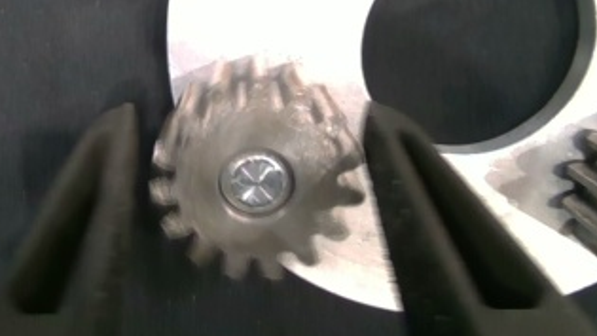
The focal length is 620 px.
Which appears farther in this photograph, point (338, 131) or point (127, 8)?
point (127, 8)

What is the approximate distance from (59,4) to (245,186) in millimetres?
66

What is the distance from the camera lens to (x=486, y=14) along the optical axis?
146 millimetres

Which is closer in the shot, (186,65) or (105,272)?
(105,272)

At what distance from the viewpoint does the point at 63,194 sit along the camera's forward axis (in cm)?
9.0

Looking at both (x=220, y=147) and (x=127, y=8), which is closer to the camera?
(x=220, y=147)

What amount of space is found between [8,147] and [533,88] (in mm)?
129

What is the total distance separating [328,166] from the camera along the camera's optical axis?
118 millimetres

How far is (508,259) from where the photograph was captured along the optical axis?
0.088m

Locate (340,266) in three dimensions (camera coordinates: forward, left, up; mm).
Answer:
(162, -10, -25)

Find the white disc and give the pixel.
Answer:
(340, 90)

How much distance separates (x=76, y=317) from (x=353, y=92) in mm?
91

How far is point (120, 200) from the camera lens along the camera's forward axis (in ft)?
0.311

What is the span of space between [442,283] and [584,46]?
0.087m

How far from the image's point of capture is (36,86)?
0.144 meters

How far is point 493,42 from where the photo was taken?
149 millimetres

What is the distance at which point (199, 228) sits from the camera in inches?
4.69

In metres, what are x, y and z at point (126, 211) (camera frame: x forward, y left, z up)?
(0.095, 0.027, -0.007)
